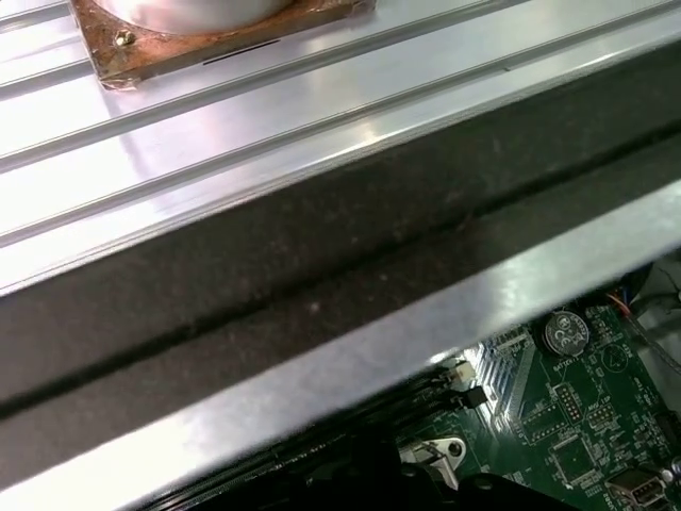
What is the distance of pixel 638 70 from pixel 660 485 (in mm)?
192

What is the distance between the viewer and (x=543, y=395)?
0.182 meters

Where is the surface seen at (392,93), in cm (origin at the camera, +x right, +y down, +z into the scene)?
(3.0, -9.4, 23.6)

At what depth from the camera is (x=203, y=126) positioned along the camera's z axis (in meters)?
0.223

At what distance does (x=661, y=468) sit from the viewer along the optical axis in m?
0.172

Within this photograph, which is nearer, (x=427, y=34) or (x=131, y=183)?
(x=131, y=183)

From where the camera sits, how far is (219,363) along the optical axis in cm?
3.3

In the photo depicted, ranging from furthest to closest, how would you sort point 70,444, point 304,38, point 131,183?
point 304,38 → point 131,183 → point 70,444

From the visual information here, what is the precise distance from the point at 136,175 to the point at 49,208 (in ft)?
0.148

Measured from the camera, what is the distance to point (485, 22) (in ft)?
0.822

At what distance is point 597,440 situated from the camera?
18.0 cm

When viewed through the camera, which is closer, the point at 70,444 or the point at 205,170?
the point at 70,444

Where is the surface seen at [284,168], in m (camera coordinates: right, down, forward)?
(-0.029, -0.049, 0.222)

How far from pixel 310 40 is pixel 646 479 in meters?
0.265

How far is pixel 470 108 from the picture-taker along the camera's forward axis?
23.9 cm

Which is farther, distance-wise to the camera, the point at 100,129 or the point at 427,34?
the point at 427,34

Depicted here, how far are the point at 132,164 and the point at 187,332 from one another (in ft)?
0.702

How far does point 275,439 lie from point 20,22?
11.69 inches

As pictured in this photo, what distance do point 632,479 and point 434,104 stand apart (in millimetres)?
201

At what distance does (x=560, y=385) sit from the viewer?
0.603 ft

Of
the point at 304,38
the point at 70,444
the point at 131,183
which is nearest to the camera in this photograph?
the point at 70,444

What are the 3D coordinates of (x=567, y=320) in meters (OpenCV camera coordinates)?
(0.100, 0.026, 0.184)

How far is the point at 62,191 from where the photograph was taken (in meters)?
0.211
